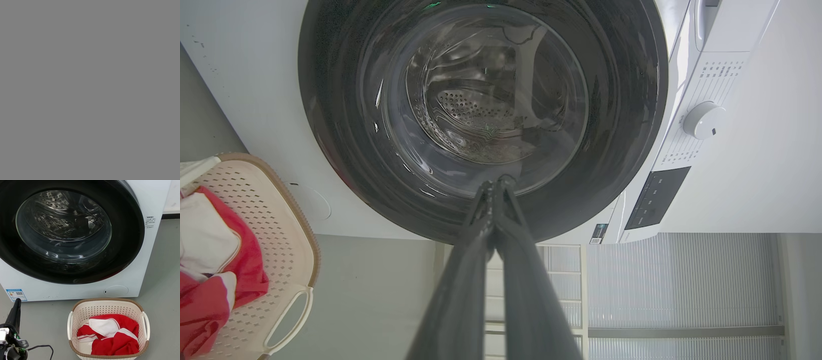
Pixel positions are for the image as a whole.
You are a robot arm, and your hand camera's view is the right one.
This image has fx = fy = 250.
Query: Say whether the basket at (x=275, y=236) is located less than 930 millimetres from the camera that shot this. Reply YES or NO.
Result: YES.
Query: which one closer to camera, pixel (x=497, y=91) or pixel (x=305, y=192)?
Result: pixel (x=497, y=91)
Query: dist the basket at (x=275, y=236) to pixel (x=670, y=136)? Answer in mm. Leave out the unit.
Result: 742
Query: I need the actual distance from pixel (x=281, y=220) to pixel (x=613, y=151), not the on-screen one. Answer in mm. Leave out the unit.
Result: 588
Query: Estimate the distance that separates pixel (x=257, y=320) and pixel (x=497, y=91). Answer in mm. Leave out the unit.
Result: 584
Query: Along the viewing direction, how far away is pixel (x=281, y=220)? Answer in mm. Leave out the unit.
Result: 440
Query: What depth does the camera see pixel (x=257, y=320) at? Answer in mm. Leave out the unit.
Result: 404
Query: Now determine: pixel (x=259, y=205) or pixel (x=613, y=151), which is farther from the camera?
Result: pixel (x=259, y=205)
